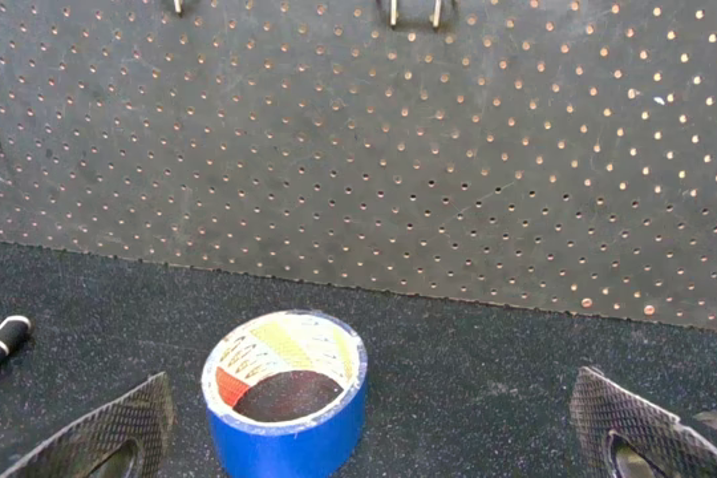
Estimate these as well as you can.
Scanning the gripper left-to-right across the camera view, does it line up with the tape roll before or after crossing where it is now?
before
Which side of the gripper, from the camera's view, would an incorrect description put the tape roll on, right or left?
right
